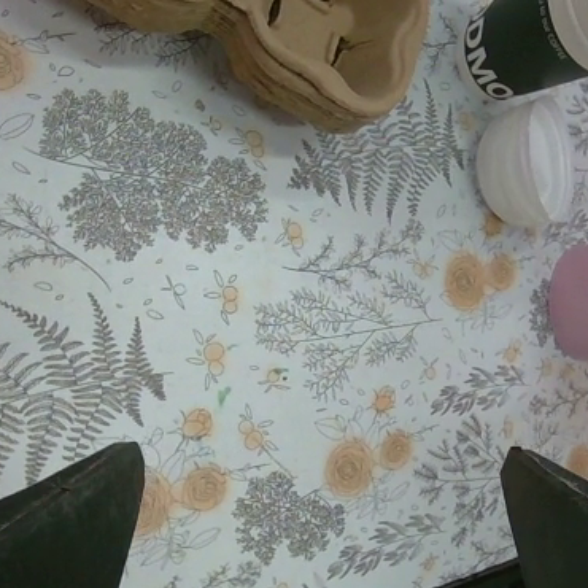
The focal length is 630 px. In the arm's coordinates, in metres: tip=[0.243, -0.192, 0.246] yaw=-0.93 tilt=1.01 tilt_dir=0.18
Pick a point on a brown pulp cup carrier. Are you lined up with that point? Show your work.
Brown pulp cup carrier: pixel (294, 56)
Spot straight below the gripper: (85, 413)
Gap right in the picture: about 0.079 m
Gap up in the picture: about 0.181 m
Picture right, in the arm's axes = (cos(yaw), sin(yaw)) = (cos(-0.93), sin(-0.93)) = (0.598, -0.802)
Picture up, in the arm's axes = (-sin(yaw), cos(yaw)) = (0.802, 0.598)
Move = gap right * picture right + gap up * picture up = 0.079 * (0.598, -0.802) + 0.181 * (0.802, 0.598) = (0.192, 0.045) m
Goal = tip + move = (0.243, -0.192) + (0.192, 0.045) = (0.435, -0.147) m
Distance to move = sqrt(0.192^2 + 0.045^2) = 0.197 m
Lined up (within 0.02 m)? 0.197 >= 0.02, so no
